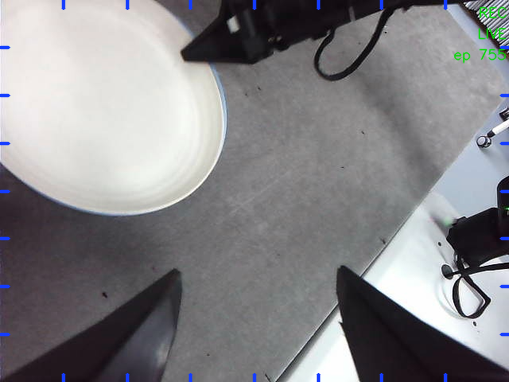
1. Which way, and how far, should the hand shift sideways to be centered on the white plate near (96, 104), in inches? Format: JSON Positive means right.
{"right_in": -5.0}
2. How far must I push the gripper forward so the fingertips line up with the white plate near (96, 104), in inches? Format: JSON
{"result_in": 7.1}
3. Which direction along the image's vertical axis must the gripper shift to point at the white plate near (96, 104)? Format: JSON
{"result": "up"}
